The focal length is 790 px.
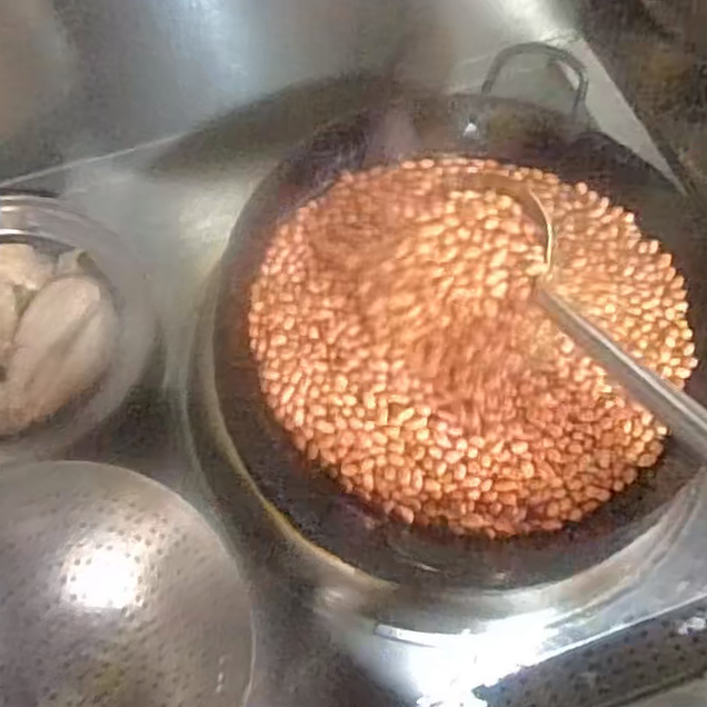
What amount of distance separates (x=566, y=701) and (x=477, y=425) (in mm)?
293

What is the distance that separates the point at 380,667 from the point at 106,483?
0.985 feet

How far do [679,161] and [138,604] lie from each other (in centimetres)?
77.1

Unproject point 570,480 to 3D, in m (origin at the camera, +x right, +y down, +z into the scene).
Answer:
(0.174, 0.103, 0.631)

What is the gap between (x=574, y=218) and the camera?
76.5 cm

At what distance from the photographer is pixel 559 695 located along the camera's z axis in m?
0.705

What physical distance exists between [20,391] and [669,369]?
1.940 feet

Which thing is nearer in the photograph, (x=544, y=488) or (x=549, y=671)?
(x=544, y=488)

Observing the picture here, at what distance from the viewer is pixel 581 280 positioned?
73.2 centimetres

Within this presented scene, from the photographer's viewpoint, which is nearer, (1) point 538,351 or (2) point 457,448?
(2) point 457,448

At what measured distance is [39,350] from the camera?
2.469 feet

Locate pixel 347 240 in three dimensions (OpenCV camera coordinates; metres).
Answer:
(-0.005, -0.095, 0.691)

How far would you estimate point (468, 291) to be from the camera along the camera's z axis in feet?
1.929

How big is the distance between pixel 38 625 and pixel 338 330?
14.64 inches

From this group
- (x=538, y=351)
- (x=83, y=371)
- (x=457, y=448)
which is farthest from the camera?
(x=83, y=371)

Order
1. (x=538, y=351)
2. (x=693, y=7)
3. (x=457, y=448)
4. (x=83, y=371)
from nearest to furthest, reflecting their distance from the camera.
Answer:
(x=457, y=448) → (x=538, y=351) → (x=83, y=371) → (x=693, y=7)

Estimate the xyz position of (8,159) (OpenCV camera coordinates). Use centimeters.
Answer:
(-41.8, -23.2, 97.7)

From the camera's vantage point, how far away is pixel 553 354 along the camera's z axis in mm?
680

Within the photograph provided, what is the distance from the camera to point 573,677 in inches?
27.99

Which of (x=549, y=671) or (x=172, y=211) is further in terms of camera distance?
(x=172, y=211)

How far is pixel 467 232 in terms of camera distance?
594 millimetres

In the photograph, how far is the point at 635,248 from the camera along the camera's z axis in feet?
2.475

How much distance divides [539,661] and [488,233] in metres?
0.396
